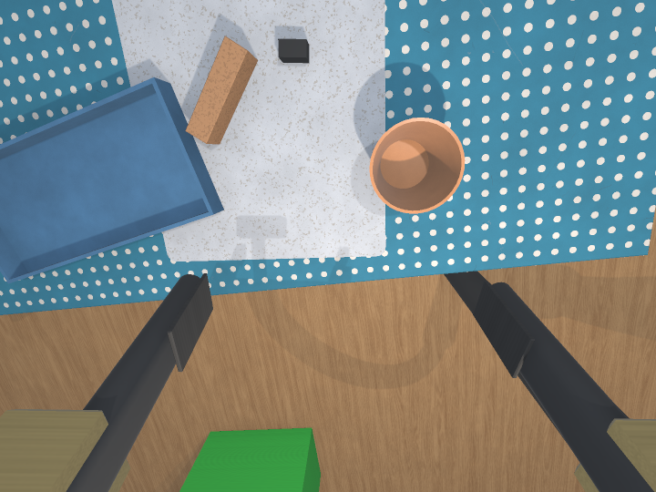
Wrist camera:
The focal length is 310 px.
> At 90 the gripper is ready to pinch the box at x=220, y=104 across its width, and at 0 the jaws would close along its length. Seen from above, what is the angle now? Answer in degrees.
Around 61°
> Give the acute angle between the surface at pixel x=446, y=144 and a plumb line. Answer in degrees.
Around 10°
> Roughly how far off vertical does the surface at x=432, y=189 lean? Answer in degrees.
Around 10°
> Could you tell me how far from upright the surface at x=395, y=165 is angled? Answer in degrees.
Around 90°
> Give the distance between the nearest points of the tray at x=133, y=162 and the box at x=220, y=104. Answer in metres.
Around 0.011 m
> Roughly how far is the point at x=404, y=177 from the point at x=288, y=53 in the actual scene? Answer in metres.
Around 0.185 m
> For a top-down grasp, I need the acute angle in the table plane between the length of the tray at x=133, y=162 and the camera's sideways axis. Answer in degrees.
Around 18°
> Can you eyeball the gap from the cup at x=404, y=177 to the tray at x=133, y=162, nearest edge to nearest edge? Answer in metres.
Around 0.194 m
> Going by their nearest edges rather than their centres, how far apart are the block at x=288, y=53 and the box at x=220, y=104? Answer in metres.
Around 0.028 m
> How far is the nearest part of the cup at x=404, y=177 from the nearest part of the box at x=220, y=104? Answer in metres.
Around 0.163 m
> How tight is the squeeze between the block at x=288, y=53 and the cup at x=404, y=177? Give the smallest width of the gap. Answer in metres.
Around 0.120 m
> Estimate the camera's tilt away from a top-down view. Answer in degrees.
Around 18°
